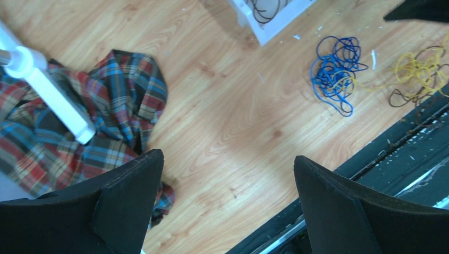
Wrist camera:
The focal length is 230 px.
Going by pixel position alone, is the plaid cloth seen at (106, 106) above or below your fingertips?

In the photo, the plaid cloth seen at (106, 106) is above the fingertips.

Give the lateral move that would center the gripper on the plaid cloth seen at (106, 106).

From here, 19.7 centimetres to the left.

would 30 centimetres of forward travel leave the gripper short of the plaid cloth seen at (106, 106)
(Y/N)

N

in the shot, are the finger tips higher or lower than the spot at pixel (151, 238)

The finger tips are higher in the shot.

